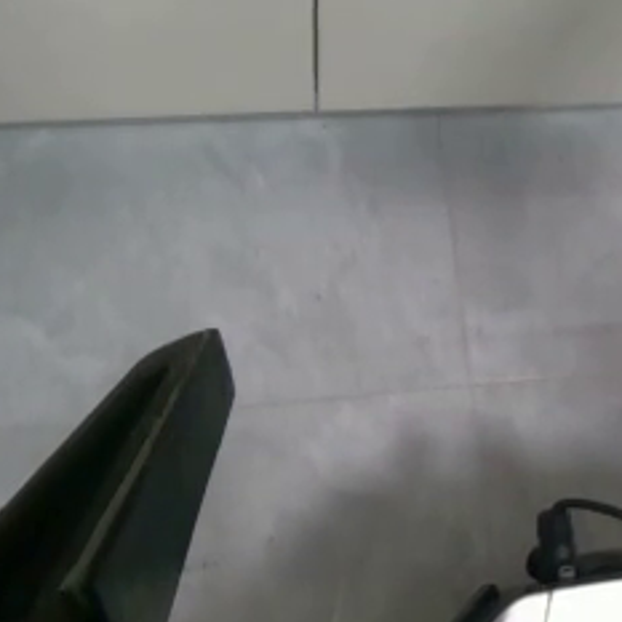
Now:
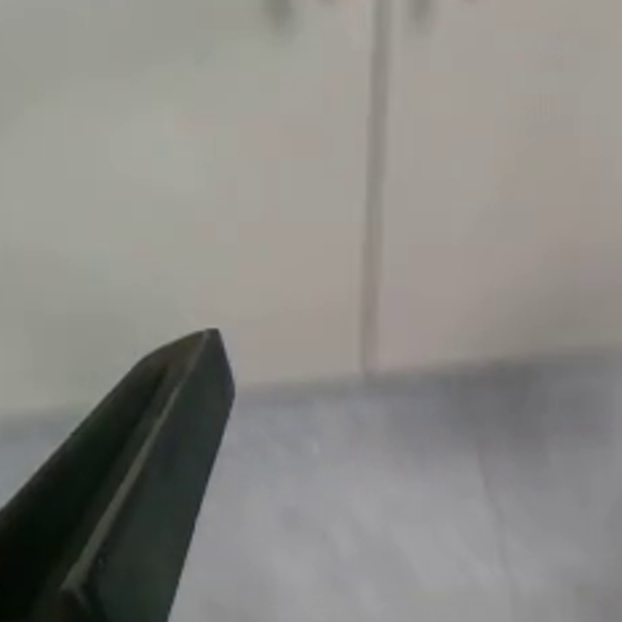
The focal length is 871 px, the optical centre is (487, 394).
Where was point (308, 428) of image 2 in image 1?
[250, 156]
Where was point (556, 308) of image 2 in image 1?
[556, 45]
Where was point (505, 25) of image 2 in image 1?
out of view
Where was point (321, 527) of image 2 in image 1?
[261, 276]
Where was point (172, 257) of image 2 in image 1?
out of view
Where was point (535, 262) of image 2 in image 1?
out of view
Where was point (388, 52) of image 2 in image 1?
out of view
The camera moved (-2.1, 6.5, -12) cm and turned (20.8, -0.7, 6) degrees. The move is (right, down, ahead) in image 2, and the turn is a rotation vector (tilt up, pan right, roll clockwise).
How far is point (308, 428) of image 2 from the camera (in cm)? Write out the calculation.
Same point in image 1: (250, 156)
Lens distortion: small
Without the rotation = (250, 156) rotated by (-20.8, 0.7, -6) degrees = (261, 502)
Parallax in y = 502 - 428 = 74 px
Pixels from centre = 502 - 394 = 108 px
Depth = (focal length × move down - pixels from centre × move ahead) / parallax = (871 × 6.5 - 108 × (-12)) / 74 = (5661.5 - (-1296)) / 74 = 6957.5 / 74 = 94.0 cm
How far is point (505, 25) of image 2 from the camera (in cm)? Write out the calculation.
Same point in image 1: out of view, so can't triangulate
Depth ≈ 56.2 cm
